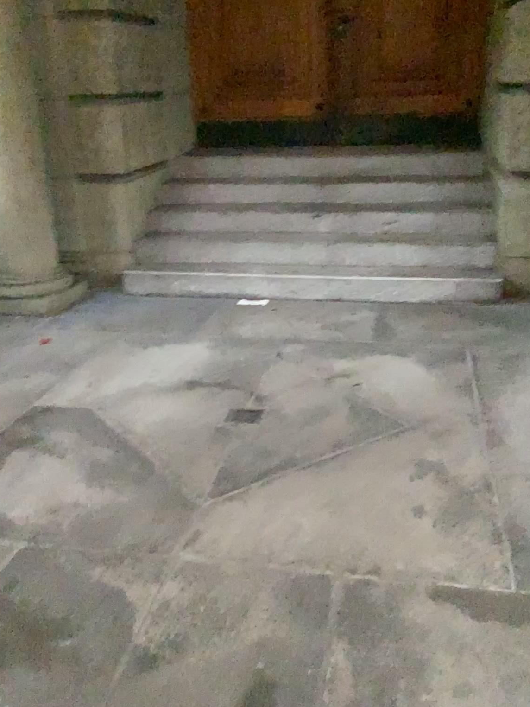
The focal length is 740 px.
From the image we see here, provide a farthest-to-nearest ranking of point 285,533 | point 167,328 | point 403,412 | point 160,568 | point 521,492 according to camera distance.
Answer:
point 167,328
point 403,412
point 521,492
point 285,533
point 160,568

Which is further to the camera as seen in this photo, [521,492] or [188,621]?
[521,492]

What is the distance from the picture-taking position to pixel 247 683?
1.81 meters

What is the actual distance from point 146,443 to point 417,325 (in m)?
1.92

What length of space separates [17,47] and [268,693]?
13.4ft

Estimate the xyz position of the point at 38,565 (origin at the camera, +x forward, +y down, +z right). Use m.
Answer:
(2.26, 0.64, -0.68)

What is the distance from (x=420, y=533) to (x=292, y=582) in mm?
468

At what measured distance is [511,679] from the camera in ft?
5.86

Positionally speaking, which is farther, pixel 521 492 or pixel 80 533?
pixel 521 492

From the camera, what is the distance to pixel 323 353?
12.7ft

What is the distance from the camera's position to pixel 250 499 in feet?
8.47

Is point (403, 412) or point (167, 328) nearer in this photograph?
point (403, 412)

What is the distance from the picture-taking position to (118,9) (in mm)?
4659

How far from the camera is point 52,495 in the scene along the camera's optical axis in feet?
8.64

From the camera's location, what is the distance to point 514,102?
14.3ft

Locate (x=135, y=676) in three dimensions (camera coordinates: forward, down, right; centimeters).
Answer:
(184, 78, -31)

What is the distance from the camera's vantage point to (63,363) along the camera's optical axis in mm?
3852

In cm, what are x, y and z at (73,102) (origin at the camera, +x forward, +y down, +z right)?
(476, -164, -126)

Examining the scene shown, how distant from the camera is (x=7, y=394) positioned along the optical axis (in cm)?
351

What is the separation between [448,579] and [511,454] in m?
0.84

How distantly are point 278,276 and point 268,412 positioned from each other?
182cm

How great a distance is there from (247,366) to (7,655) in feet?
6.65

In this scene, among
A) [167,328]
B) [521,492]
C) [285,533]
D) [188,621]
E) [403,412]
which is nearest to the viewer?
[188,621]
